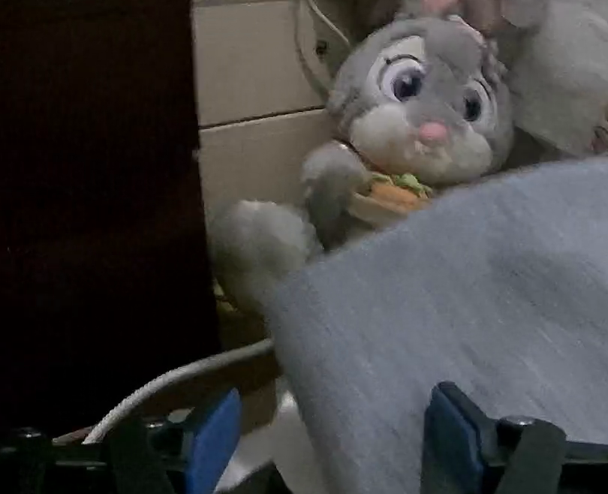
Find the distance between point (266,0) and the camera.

Somewhere near 586 millimeters.

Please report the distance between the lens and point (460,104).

536 millimeters from the camera.

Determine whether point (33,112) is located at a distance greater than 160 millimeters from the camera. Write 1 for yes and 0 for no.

1

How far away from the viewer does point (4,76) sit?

287 millimeters or so.

